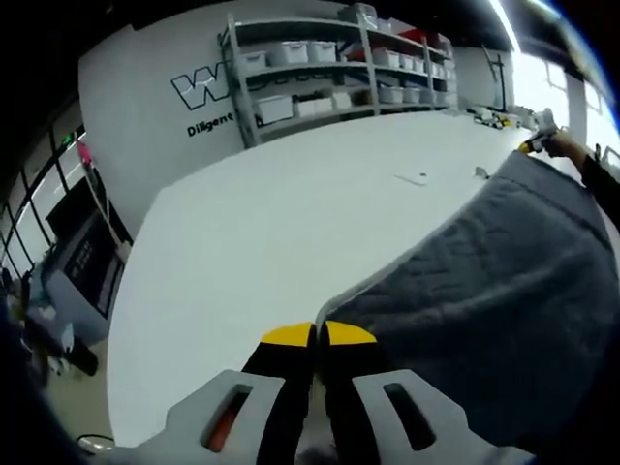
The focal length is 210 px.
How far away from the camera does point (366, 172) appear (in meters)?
0.310

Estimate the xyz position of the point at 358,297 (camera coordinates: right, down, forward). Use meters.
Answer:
(0.030, 0.044, 0.130)

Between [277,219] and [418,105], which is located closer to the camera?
[277,219]

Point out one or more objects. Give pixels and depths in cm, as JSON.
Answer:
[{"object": "white desk", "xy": [291, 223], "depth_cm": 23.2}]

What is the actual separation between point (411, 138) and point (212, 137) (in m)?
2.132

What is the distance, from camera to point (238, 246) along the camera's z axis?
0.705ft

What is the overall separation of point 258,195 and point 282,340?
26.1 cm

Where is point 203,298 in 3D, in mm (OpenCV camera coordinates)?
(-99, 61, 160)

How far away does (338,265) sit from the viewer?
0.551 feet

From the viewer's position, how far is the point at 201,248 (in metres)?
0.225

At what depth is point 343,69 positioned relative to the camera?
7.324ft

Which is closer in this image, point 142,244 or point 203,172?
point 142,244

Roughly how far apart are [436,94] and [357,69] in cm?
175.6

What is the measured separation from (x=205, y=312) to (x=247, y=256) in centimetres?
7.2

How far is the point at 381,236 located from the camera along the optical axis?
18.6cm

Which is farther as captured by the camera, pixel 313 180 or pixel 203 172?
pixel 203 172

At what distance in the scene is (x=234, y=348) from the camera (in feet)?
0.392

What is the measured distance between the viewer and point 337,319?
11.9 cm
